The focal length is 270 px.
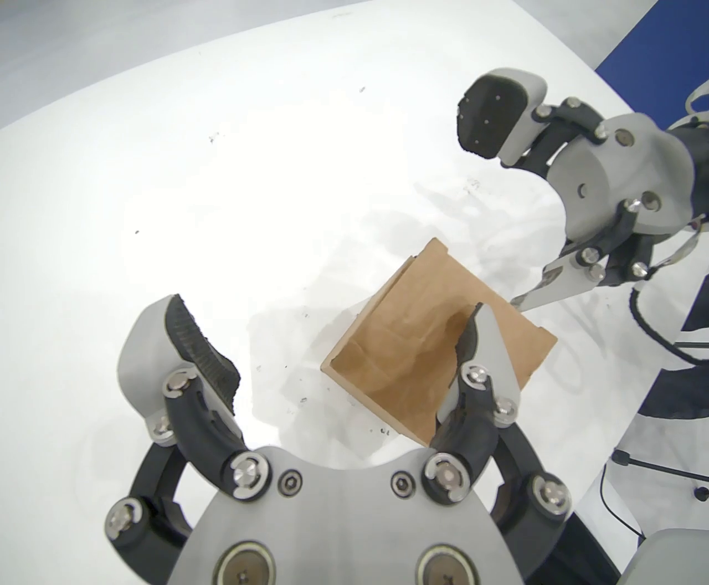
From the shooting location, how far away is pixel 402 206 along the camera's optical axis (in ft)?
0.853

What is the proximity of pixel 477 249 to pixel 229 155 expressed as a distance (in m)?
0.255

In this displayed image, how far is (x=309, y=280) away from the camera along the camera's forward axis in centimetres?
22.3

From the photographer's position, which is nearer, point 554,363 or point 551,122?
point 551,122

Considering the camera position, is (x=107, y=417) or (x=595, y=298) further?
(x=595, y=298)

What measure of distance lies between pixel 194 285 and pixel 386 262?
0.162 m

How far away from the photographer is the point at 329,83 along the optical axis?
288 millimetres

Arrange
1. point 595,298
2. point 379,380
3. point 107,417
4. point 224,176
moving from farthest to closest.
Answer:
point 595,298, point 224,176, point 107,417, point 379,380

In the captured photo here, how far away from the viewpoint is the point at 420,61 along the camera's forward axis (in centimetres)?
32.6

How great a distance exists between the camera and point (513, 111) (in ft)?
0.489

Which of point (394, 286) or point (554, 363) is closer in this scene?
point (394, 286)

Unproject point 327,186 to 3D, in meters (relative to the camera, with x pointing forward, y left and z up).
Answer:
(0.251, 0.016, 0.106)

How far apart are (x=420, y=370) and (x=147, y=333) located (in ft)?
0.355

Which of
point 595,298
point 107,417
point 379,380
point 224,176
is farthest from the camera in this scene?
point 595,298

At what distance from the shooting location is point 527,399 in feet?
0.740

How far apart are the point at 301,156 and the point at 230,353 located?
19.3cm

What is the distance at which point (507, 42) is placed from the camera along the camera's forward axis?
0.373 metres

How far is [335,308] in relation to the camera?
220mm

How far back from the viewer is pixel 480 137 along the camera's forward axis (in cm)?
17.6

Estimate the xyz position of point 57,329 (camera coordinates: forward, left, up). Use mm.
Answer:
(180, 209, -23)

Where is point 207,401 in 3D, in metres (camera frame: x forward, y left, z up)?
(0.074, 0.039, -0.030)

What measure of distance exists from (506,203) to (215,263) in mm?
302

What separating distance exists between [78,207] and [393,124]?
1.019 ft
